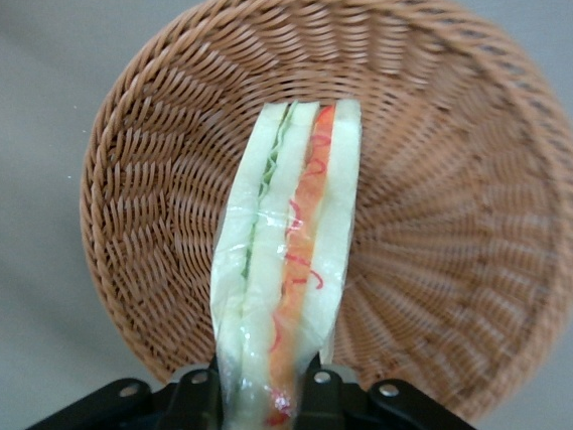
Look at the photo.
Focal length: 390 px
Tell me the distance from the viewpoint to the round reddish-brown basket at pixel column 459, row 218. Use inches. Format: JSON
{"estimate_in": 9.6}
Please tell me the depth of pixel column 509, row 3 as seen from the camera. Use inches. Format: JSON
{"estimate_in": 8.7}
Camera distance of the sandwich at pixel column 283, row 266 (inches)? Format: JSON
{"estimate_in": 5.8}
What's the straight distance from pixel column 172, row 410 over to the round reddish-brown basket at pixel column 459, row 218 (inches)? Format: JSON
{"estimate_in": 8.1}
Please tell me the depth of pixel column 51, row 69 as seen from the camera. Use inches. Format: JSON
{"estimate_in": 11.0}
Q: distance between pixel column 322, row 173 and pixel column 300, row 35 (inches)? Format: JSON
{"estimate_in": 3.7}
